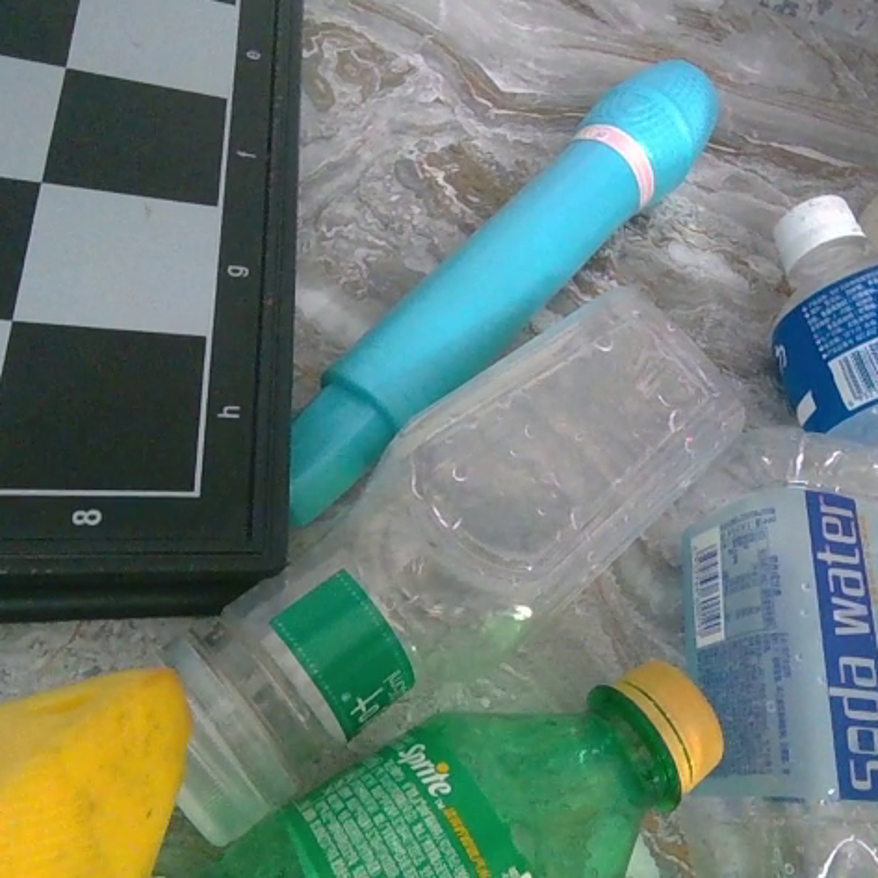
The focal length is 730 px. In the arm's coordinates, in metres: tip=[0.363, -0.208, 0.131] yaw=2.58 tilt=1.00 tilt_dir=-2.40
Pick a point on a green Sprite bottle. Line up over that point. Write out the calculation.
Green Sprite bottle: pixel (474, 813)
Spot straight below the gripper: (434, 750)
Offset right in the picture ≈ 0.006 m
Offset up in the picture ≈ -0.012 m
Picture right, in the arm's axes = (cos(yaw), sin(yaw)) = (cos(2.58), sin(2.58)) = (-0.846, 0.533)
Picture up, in the arm's axes = (-sin(yaw), cos(yaw)) = (-0.533, -0.846)
Move = offset right × picture right + offset up × picture up = 0.006 × (-0.846, 0.533) + (-0.012) × (-0.533, -0.846) = (0.001, 0.013) m
Target = tip + move = (0.363, -0.208) + (0.001, 0.013) = (0.364, -0.195) m
Length of the move = √(0.001² + 0.013²) = 0.013 m
Lined up before moving (within 0.02 m)? 0.013 < 0.02, so yes
